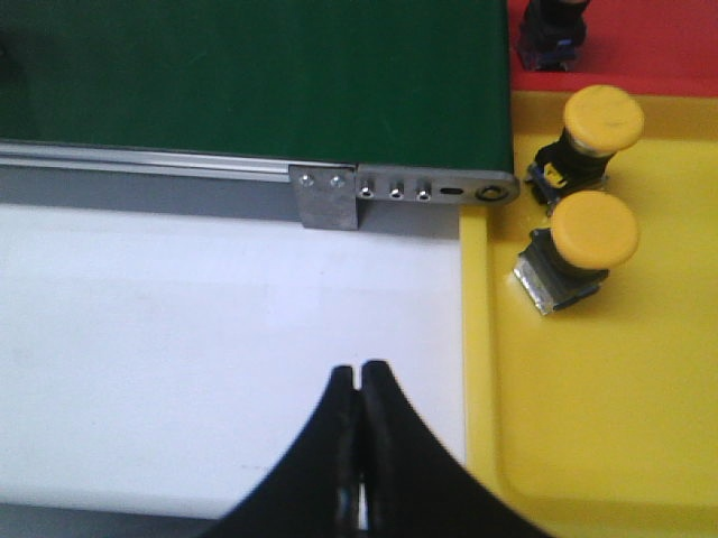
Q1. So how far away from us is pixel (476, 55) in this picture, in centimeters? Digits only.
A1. 29.7

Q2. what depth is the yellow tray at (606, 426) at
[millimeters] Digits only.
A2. 285

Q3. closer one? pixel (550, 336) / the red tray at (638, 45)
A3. pixel (550, 336)

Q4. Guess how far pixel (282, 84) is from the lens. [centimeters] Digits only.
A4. 29.0

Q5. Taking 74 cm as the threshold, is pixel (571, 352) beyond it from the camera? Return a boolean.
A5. false

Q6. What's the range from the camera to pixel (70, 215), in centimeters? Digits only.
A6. 34.0

